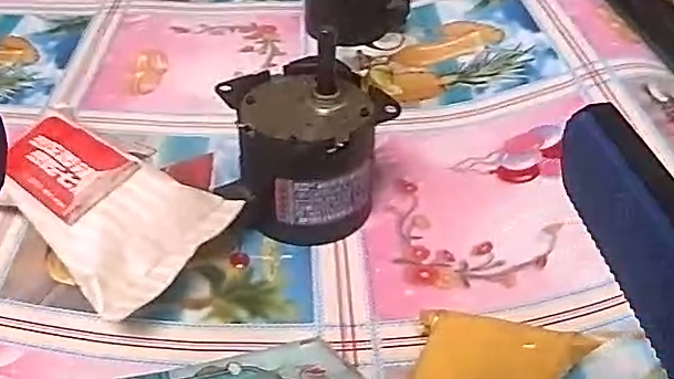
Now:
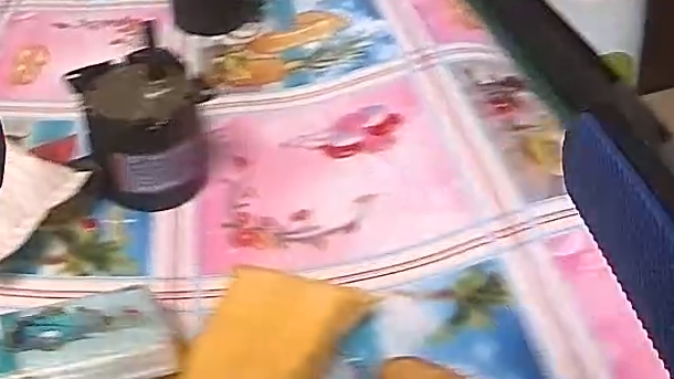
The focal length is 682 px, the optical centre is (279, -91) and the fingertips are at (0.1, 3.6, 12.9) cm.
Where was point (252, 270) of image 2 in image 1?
[448, 316]
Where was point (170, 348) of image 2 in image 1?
out of view
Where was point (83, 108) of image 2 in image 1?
[228, 124]
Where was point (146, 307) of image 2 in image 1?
[330, 366]
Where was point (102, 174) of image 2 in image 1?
[256, 202]
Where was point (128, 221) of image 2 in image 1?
[284, 257]
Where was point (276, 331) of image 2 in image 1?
out of view
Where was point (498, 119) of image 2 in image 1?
out of view
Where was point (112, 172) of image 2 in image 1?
[270, 201]
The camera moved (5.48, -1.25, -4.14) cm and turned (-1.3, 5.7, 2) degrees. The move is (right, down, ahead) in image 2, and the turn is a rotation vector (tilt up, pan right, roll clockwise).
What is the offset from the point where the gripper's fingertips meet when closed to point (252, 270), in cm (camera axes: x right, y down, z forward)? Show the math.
Same point in image 1: (448, 316)
Lens distortion: too large to triangulate
Estimated depth ≈ 24.2 cm
Right of the camera ≈ -1.1 cm
Down from the camera ≈ 14.2 cm
From the fingertips = (right, down, depth) − fingertips = (-1.1, 14.2, 24.2) − (0.1, 3.6, 12.9) = (-1.2, 10.6, 11.3) cm
Between the fingers? no
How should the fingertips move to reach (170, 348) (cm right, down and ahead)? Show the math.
Same point in image 1: out of view, so can't triangulate
Estimated depth ≈ 20.0 cm
Right of the camera ≈ -3.8 cm
Down from the camera ≈ 15.3 cm
From the fingertips = (right, down, depth) − fingertips = (-3.8, 15.3, 20.0) − (0.1, 3.6, 12.9) = (-3.9, 11.7, 7.1) cm
Between the fingers? no
